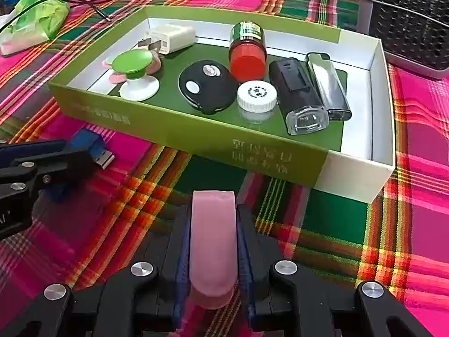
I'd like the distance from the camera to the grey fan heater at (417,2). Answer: 17.7 cm.
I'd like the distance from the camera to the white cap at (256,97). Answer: 18.2 cm.
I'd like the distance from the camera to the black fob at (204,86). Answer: 19.7 cm.
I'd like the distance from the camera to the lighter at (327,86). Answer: 19.7 cm.
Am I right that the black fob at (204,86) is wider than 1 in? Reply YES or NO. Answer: YES.
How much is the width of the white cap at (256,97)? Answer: 2.6 cm.
